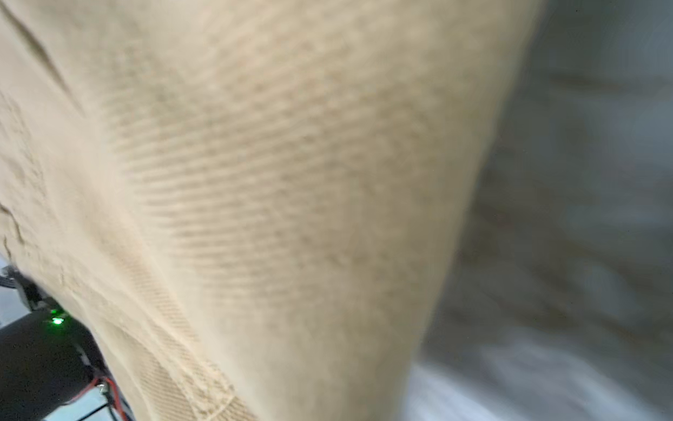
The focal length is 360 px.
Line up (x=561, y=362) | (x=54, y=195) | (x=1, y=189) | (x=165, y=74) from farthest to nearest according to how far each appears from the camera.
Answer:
(x=1, y=189)
(x=54, y=195)
(x=561, y=362)
(x=165, y=74)

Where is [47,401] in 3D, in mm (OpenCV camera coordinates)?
(-188, 116, 233)

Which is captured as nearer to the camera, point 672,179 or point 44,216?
point 672,179

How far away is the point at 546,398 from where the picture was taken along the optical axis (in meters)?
0.081

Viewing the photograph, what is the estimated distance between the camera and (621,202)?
0.061m

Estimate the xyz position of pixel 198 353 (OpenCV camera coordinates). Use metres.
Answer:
(-0.044, 0.042, 0.115)

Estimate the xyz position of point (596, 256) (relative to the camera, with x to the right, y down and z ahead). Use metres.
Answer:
(0.047, 0.008, 0.066)

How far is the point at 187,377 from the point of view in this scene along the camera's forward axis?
0.411 feet

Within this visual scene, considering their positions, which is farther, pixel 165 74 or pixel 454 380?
pixel 454 380

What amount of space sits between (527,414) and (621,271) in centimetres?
4.2

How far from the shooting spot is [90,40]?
6.2cm

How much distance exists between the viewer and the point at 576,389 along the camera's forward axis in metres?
0.076

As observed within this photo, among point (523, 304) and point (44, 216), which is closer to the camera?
point (523, 304)

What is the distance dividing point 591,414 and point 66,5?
0.127m

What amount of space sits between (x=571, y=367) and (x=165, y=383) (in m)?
0.131

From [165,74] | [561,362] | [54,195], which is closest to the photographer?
[165,74]

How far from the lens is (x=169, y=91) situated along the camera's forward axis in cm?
5.4

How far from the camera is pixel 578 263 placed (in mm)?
67

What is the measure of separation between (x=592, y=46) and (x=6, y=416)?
0.318 metres

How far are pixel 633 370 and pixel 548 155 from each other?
0.139ft

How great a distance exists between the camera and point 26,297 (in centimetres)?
26.4

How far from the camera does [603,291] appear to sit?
0.219 ft
